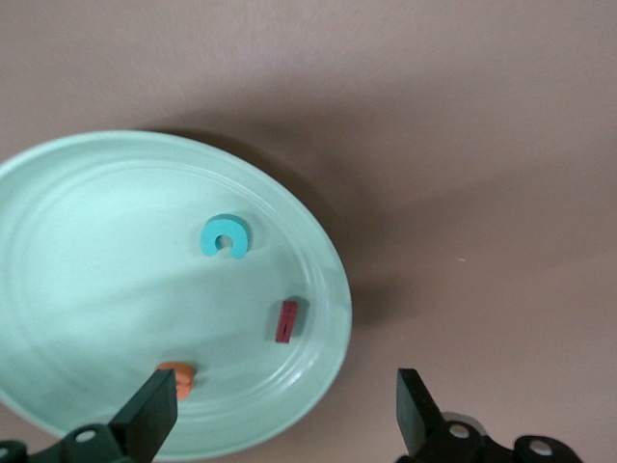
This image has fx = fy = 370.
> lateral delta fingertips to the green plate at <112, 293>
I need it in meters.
0.099 m left.
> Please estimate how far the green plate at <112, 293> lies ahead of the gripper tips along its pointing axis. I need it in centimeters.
4.2 cm.
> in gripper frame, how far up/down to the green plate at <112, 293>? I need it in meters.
0.027 m up.
